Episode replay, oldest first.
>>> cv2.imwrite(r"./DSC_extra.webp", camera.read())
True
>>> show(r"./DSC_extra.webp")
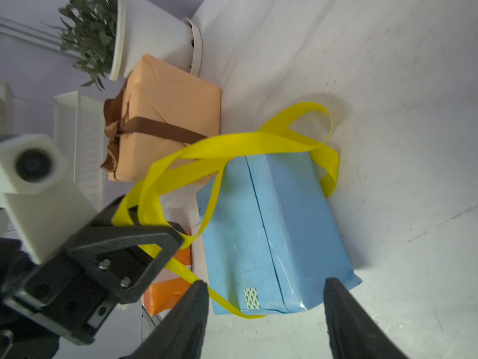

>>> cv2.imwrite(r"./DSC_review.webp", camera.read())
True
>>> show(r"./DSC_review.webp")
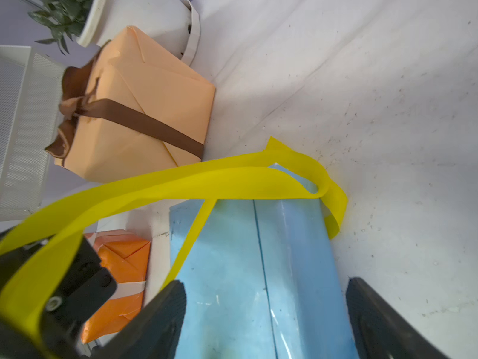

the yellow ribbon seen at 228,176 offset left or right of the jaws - Left 2.1 centimeters.
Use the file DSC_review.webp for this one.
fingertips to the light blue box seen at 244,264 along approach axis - 3.5 centimeters.
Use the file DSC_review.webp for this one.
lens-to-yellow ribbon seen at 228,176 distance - 11.9 centimeters.
